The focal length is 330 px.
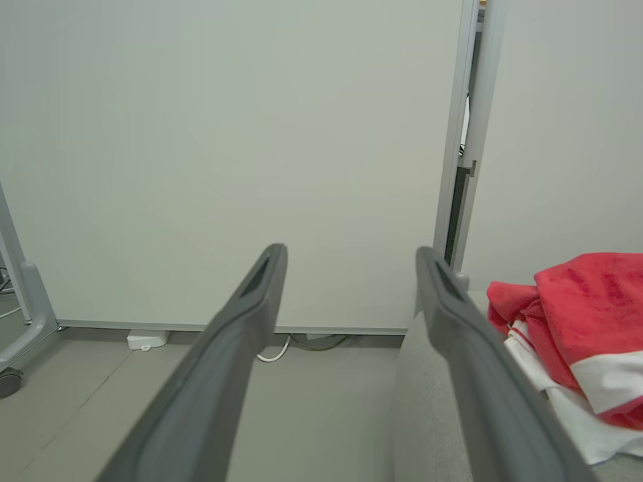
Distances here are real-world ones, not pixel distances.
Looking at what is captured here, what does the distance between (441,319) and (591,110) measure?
29.46 inches

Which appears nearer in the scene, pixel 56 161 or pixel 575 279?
pixel 575 279

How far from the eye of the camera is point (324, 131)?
64.8cm

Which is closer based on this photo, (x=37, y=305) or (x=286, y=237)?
(x=286, y=237)

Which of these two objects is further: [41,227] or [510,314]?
[41,227]

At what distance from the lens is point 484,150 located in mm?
627

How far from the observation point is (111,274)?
82.4 centimetres

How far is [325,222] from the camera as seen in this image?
723 mm

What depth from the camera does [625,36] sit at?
518 mm

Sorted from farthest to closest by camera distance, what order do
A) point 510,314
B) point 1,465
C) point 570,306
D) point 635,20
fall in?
point 1,465 → point 635,20 → point 510,314 → point 570,306

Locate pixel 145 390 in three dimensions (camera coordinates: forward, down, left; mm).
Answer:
(764, 335, 392)

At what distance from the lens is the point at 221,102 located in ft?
2.123

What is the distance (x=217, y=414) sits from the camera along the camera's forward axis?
64 mm

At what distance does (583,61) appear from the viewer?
54.4cm

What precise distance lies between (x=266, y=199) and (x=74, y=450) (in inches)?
23.66

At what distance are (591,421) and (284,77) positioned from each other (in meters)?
0.652

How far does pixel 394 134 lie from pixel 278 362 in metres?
0.605

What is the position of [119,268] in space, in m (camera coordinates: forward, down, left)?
(0.815, 0.064, 0.475)

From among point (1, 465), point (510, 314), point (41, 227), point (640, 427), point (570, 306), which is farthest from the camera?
point (41, 227)

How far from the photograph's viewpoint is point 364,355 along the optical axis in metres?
0.842

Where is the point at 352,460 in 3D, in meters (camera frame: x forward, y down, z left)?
(0.596, 0.405, -0.056)

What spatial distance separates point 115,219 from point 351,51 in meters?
0.615

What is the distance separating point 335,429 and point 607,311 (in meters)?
0.564
